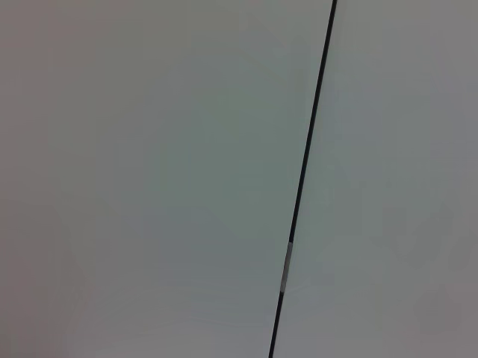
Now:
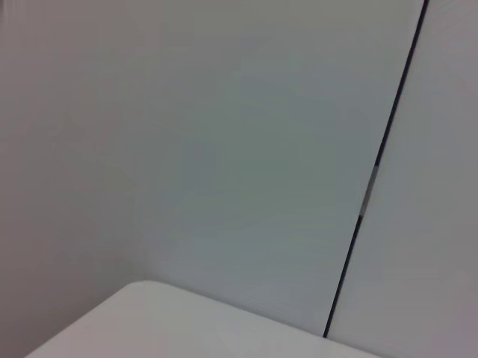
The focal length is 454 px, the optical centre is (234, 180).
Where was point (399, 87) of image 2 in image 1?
[302, 167]
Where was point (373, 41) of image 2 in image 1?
[275, 127]
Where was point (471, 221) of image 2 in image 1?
[383, 288]
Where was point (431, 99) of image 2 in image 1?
[332, 177]
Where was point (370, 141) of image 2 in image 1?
[282, 219]
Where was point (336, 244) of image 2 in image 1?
[261, 323]
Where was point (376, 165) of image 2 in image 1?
[291, 242]
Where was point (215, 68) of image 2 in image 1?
[129, 158]
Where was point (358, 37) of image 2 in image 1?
[261, 124]
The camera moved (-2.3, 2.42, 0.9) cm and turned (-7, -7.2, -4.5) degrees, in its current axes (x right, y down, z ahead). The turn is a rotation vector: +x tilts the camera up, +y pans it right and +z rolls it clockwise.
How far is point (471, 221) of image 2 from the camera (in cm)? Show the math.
Same point in image 1: (383, 288)
Lens distortion: small
Corrected for the turn = (383, 288) rotated by (7, 7.2, 4.5) degrees = (438, 248)
Shift in x = 438 − 471 = -33 px
Pixels from centre = 438 − 234 = 204 px
Depth = (focal length × move right − pixels from centre × move ahead) / shift = (454 × (-2.3) − 204 × 0.9) / (-33) = (-1044.2 − 183.6) / (-33) = -1227.8 / (-33) = 37.2 cm
